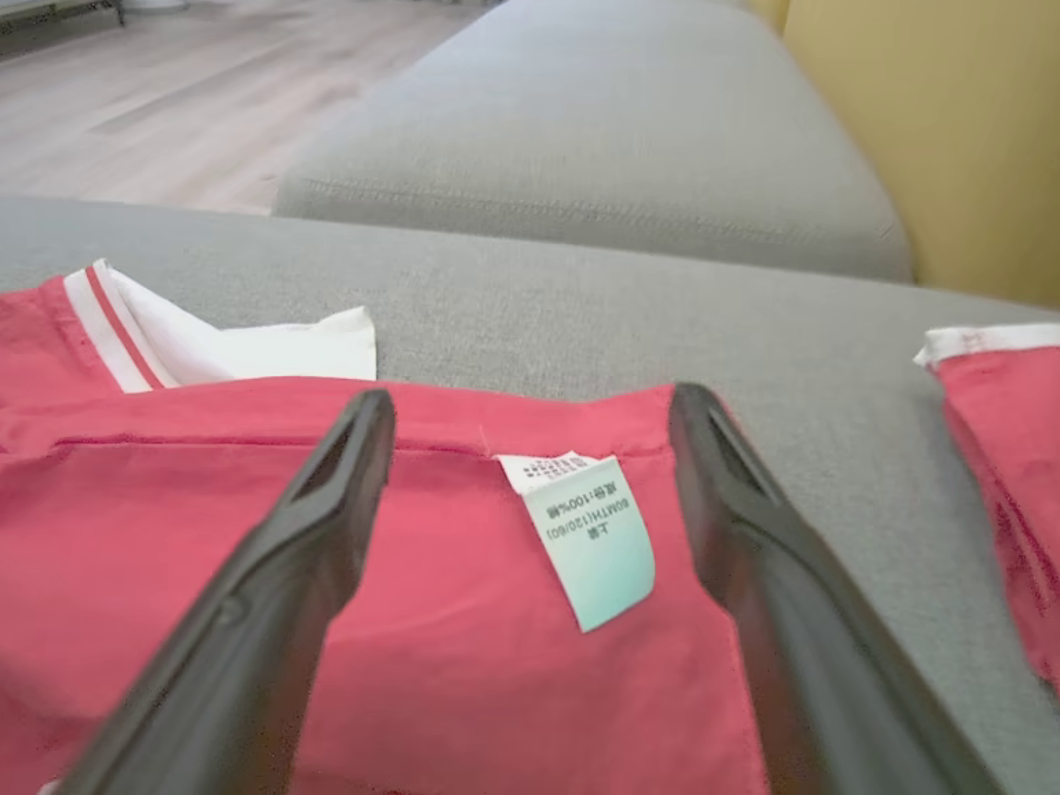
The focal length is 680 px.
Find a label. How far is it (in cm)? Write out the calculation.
Pixel: (589, 540)
Endpoints: (543, 545), (634, 500)
Span in pixels = sqrt((634 - 543)^2 + (545 - 500)^2) = 102 px
Actual span: about 2.5 cm
Distance = focal length * actual span / span in pixels = 680 * 2.5 / 102 = 16.7 cm
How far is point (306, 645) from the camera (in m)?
0.076
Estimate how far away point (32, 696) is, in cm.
13.8
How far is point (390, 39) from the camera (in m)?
2.582
